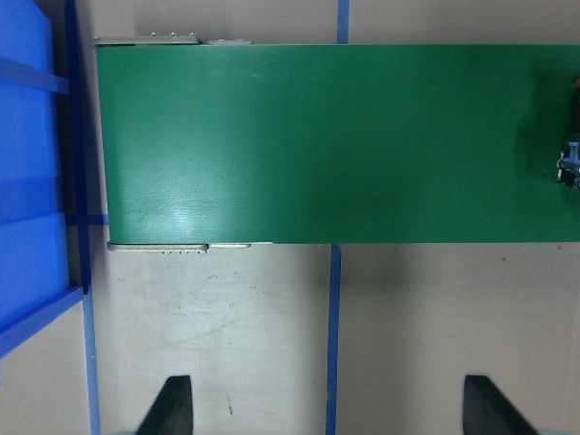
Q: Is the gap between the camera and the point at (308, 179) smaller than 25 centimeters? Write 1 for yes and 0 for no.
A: 0
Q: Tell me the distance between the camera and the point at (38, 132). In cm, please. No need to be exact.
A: 37 centimeters
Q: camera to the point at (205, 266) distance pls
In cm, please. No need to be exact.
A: 43 centimeters
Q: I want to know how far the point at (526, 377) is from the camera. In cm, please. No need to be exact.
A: 44 centimeters
